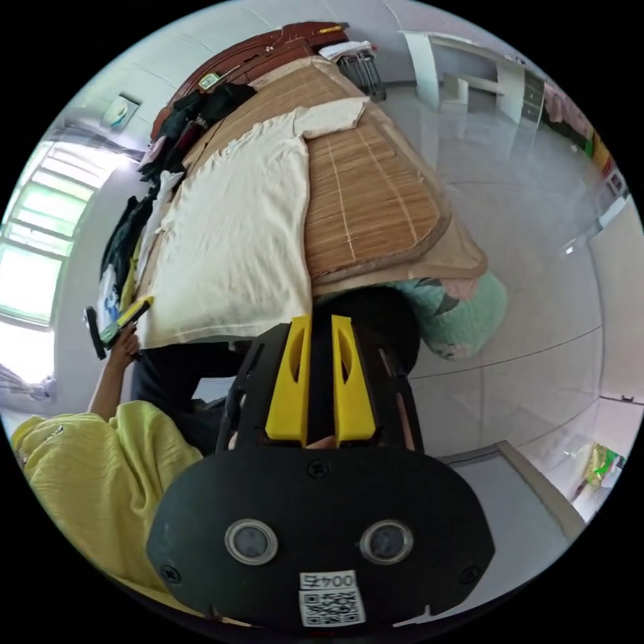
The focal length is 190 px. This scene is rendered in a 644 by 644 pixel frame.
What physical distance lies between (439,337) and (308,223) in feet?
0.957

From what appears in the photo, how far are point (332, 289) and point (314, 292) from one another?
0.023 m

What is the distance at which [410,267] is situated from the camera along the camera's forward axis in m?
0.192

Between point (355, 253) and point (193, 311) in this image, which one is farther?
point (193, 311)

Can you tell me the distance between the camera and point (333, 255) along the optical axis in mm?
209

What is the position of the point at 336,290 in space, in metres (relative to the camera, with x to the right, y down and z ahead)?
(0.015, -0.041, 0.221)

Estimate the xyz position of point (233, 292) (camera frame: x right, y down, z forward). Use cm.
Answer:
(-14.1, -5.0, 26.8)

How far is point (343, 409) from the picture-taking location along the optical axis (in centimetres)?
6.6

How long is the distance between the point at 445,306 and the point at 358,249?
14.6cm

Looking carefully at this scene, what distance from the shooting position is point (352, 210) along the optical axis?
208 mm

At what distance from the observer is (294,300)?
22.5 cm

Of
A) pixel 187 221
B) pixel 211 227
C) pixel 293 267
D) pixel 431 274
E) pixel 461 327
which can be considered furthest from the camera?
pixel 187 221

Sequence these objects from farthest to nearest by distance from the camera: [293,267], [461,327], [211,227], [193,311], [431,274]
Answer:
1. [211,227]
2. [193,311]
3. [461,327]
4. [293,267]
5. [431,274]

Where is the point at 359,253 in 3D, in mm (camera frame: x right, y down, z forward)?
(40, -81, 200)

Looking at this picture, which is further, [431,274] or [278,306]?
[278,306]

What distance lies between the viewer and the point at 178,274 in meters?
0.391

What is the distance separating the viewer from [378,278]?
0.202 metres

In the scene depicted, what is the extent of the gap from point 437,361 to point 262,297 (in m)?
0.790

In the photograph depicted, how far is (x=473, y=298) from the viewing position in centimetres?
22.7

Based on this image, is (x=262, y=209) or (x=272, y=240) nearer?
(x=272, y=240)

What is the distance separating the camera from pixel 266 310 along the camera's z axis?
0.245 meters

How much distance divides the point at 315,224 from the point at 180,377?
1.909ft

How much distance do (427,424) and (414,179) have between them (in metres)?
0.911
